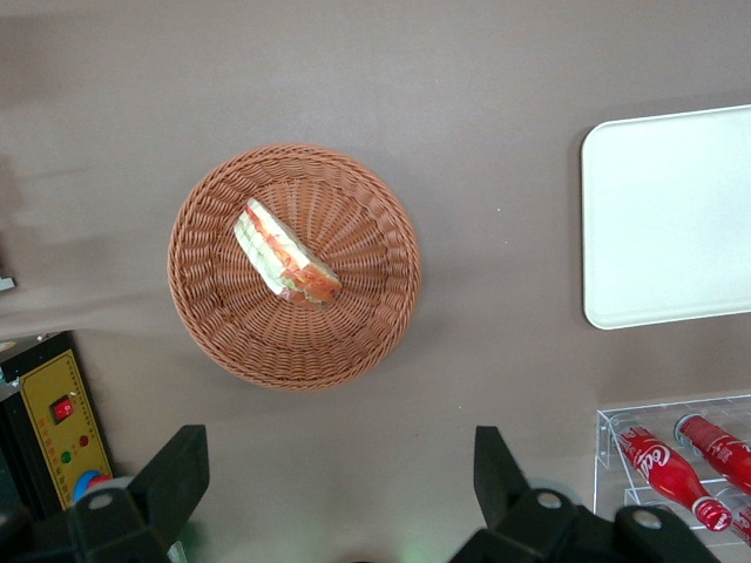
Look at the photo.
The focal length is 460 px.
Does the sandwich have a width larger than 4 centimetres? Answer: Yes
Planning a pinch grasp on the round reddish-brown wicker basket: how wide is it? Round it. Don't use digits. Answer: Twenty-nine centimetres
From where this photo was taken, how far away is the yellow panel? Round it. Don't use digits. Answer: Fifty-three centimetres
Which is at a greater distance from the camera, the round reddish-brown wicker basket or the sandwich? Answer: The round reddish-brown wicker basket
